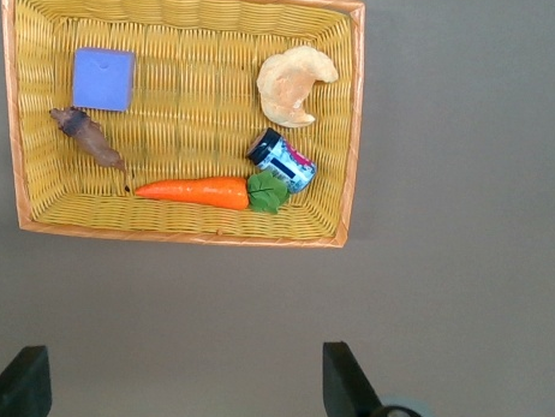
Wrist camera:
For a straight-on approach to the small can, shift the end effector 76 mm right and 48 mm up.
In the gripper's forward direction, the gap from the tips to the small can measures 397 mm.
